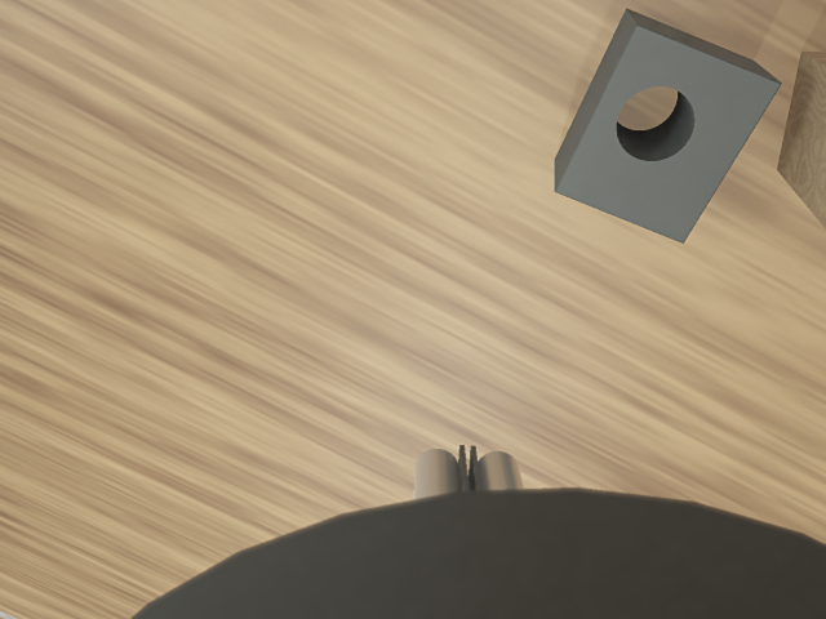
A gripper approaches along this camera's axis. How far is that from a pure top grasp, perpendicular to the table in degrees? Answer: 31°
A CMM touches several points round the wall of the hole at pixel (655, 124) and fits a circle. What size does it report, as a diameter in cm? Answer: 2.5 centimeters
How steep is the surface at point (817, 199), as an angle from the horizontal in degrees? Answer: 90°
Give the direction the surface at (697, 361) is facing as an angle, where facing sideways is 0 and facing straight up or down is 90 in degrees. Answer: 90°
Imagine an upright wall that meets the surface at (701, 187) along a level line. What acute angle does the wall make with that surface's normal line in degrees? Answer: 0°
